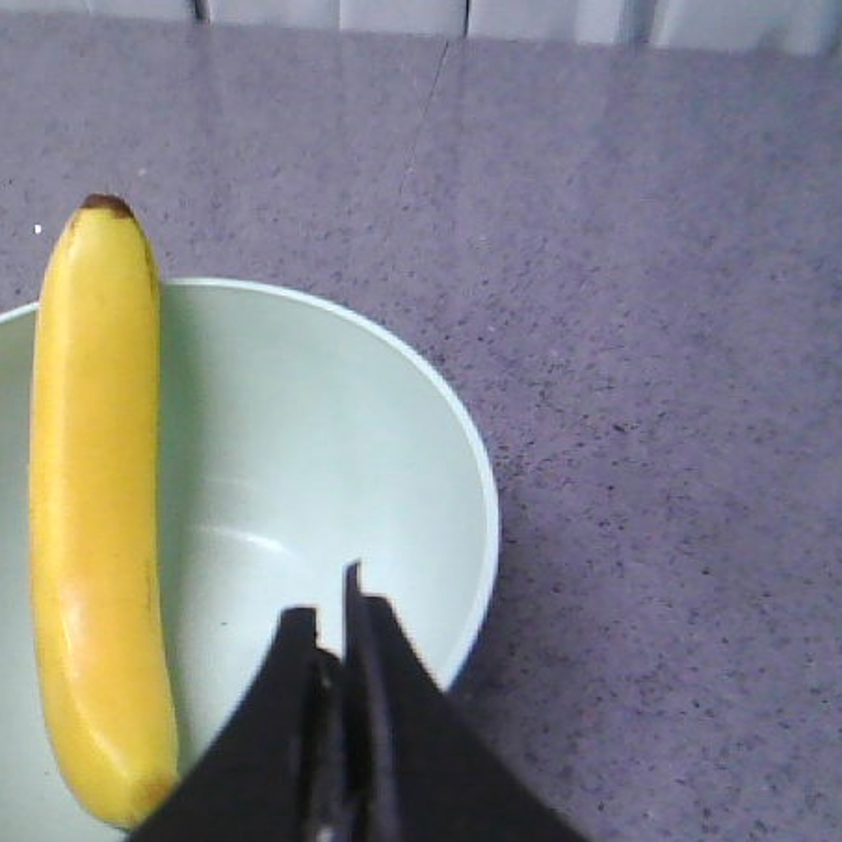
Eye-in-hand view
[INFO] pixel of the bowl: column 346, row 447
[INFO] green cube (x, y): can't see any green cube
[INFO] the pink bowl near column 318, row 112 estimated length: pink bowl not visible
